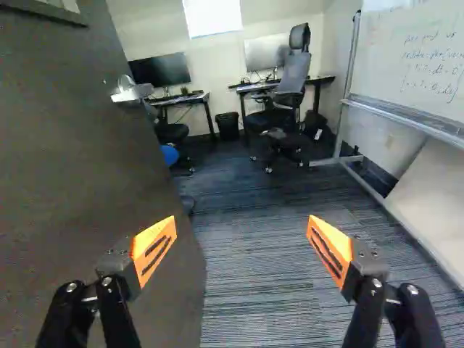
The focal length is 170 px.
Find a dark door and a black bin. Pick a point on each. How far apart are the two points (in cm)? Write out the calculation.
Dark door: at (88, 188), depth ≈ 31.8 cm
Black bin: at (227, 125), depth ≈ 274.2 cm
Gap in the image plane ≈ 89.8 cm
Depth gap = 274.2 − 31.8 = 242.4 cm
Distance = √(gap in the image plane² + depth gap²) = √(89.8² + 242.4²) = 258.5 cm
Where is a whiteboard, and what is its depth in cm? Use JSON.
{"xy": [428, 61], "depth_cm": 76.0}
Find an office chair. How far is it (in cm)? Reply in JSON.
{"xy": [289, 72], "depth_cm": 168.0}
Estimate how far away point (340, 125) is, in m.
1.56
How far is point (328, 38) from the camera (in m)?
2.17
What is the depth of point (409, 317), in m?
0.09
